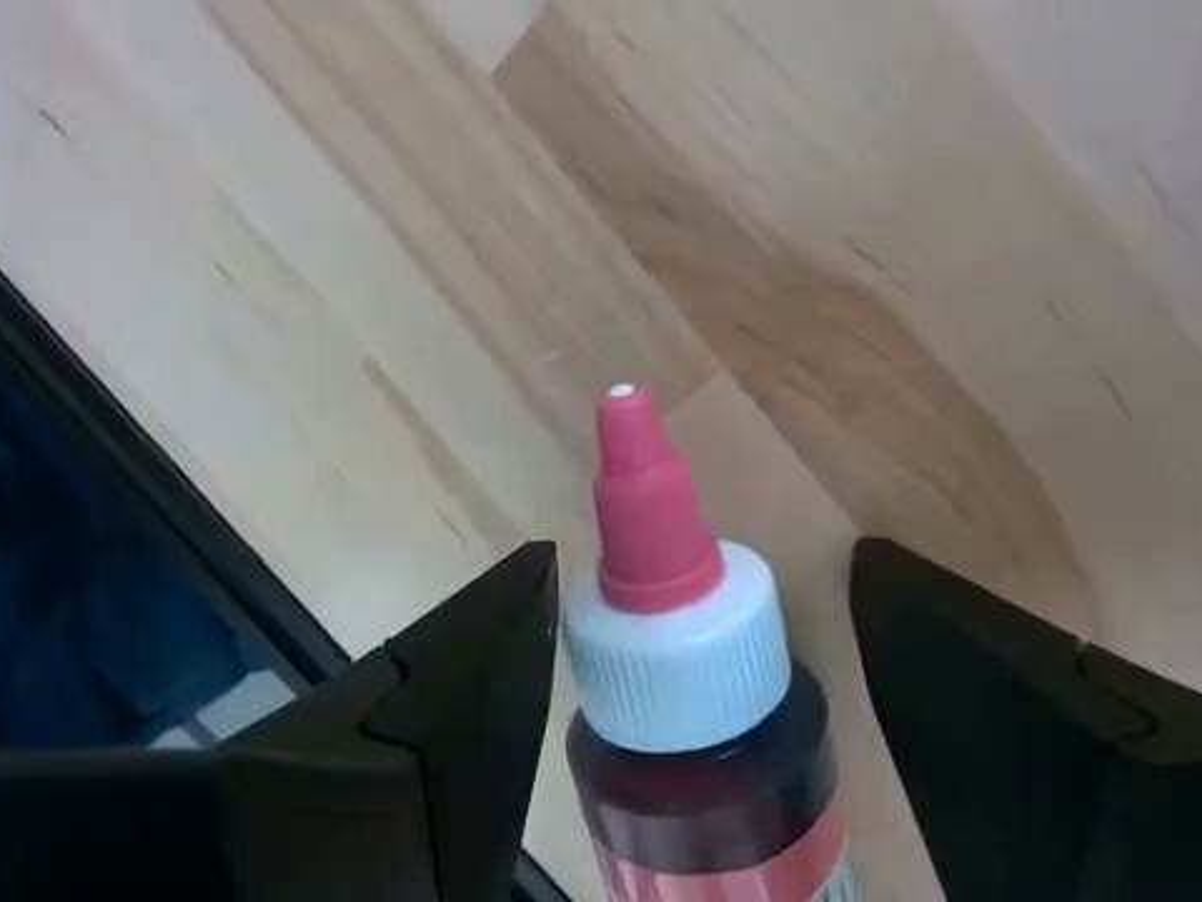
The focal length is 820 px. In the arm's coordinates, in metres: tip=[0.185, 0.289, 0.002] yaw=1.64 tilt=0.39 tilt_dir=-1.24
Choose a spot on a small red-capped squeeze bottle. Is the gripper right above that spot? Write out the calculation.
Small red-capped squeeze bottle: pixel (697, 735)
Spot straight below the gripper: (727, 584)
Error right in the image: about 0.004 m
Error up in the image: about -0.004 m
Image right, in the arm's axes = (cos(yaw), sin(yaw)) = (cos(1.64), sin(1.64)) = (-0.069, 0.998)
Image up, in the arm's axes = (-sin(yaw), cos(yaw)) = (-0.998, -0.069)
Move = error right * image right + error up * image up = 0.004 * (-0.069, 0.998) + (-0.004) * (-0.998, -0.069) = (0.004, 0.004) m
New position = tip + move = (0.185, 0.289) + (0.004, 0.004) = (0.189, 0.293) m
Length of the move = sqrt(0.004^2 + 0.004^2) = 0.006 m
Lined up (within 0.02 m)? 0.006 < 0.02, so yes
